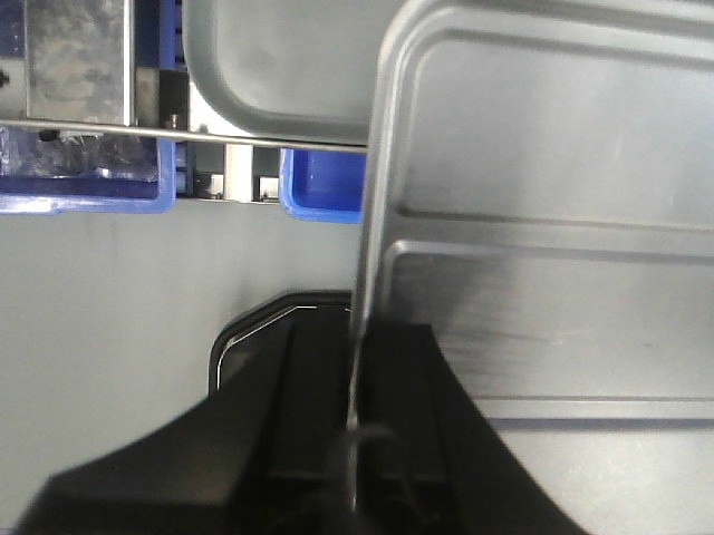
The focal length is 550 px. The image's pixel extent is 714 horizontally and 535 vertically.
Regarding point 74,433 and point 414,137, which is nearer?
point 414,137

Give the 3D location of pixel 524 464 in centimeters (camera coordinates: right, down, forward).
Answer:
(4.9, 6.0, 15.0)

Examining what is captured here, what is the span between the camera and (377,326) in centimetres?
11.4

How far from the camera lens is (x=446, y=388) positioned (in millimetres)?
90

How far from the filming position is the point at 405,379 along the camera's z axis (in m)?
0.092

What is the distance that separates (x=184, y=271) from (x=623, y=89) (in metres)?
0.878

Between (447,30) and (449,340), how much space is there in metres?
0.072

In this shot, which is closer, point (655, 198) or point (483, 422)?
point (483, 422)

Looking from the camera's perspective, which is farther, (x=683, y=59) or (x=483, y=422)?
(x=683, y=59)

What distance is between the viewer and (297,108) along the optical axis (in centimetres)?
23.4

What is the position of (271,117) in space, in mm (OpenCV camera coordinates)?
(-31, -52, 232)

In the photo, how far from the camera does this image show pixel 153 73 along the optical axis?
0.748ft

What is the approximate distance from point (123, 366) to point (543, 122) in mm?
976

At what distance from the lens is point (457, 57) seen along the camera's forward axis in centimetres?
12.1

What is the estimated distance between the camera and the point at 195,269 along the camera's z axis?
931mm

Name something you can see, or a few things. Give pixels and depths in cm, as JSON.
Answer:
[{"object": "duller grey tray", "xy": [278, 68], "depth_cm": 22.8}]

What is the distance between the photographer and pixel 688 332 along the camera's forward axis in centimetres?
14.6

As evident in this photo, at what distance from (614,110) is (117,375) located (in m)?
0.994
